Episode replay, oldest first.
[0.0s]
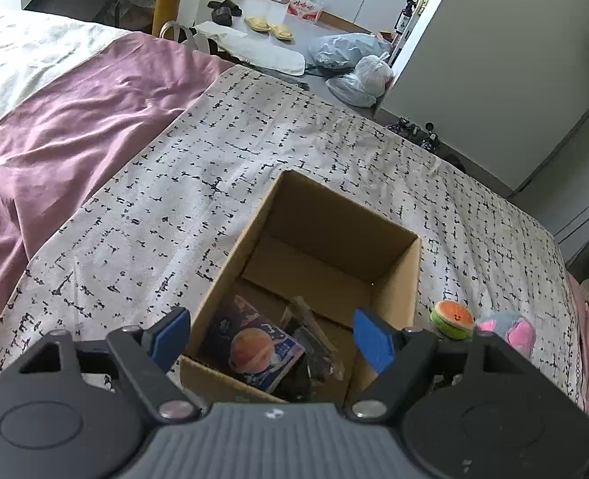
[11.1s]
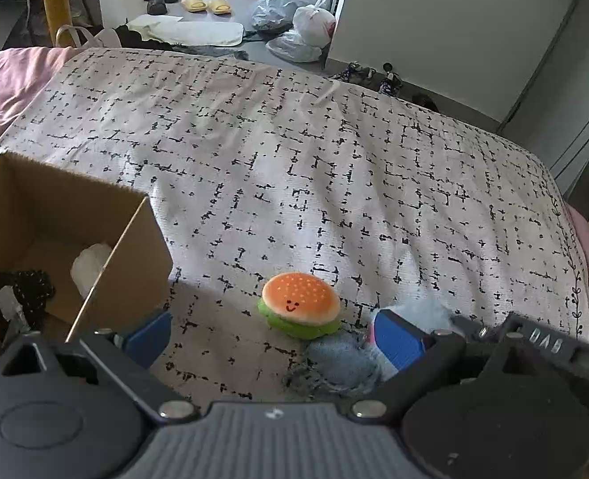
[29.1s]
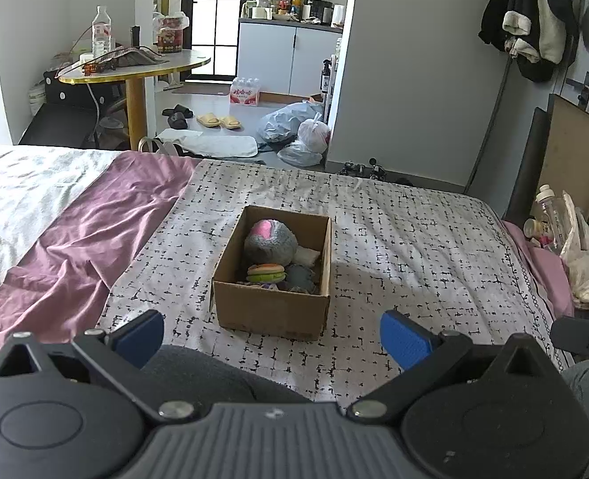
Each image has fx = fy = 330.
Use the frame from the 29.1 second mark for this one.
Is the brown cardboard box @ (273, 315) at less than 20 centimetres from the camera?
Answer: no
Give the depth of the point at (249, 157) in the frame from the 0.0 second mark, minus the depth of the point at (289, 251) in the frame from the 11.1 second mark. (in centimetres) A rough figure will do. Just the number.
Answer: 16
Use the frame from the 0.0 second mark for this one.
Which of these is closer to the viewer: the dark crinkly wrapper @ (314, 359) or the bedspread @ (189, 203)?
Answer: dark crinkly wrapper
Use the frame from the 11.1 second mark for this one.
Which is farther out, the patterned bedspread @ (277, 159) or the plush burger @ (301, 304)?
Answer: patterned bedspread
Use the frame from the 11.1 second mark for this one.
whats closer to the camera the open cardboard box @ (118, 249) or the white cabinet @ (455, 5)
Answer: open cardboard box
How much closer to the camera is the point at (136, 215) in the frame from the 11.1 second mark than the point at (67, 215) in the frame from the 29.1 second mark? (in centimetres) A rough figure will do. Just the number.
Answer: 46
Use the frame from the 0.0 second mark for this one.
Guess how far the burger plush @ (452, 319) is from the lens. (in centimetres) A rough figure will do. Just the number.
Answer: 36
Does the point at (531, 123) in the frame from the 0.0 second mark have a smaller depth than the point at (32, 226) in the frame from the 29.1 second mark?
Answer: no
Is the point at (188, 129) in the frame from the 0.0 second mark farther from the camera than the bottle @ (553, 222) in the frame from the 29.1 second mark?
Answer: no
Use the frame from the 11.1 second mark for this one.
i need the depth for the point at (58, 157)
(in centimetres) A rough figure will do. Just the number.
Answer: 30
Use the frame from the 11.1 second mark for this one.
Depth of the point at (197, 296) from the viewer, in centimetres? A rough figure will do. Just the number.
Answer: 25
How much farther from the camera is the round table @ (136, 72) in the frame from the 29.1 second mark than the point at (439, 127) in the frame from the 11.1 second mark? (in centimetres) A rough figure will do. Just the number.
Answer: 35
